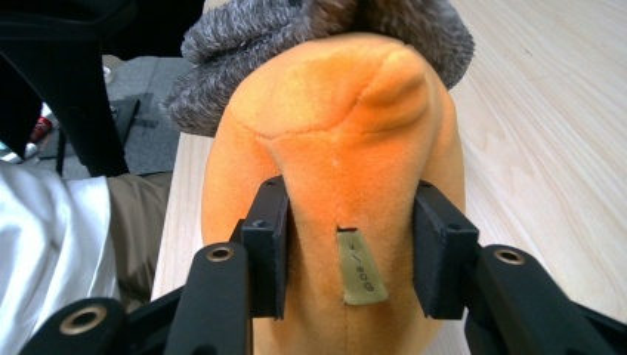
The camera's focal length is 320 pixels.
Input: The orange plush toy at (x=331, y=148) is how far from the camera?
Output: around 8.2 cm
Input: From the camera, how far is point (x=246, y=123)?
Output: around 9.5 cm
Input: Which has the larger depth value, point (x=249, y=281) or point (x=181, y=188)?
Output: point (x=181, y=188)
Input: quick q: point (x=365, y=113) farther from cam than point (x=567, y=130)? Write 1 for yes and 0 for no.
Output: 0
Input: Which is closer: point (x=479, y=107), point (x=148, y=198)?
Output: point (x=479, y=107)
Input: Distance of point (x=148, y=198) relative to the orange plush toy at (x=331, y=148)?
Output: around 30.5 cm
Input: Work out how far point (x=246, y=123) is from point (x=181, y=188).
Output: around 16.0 cm
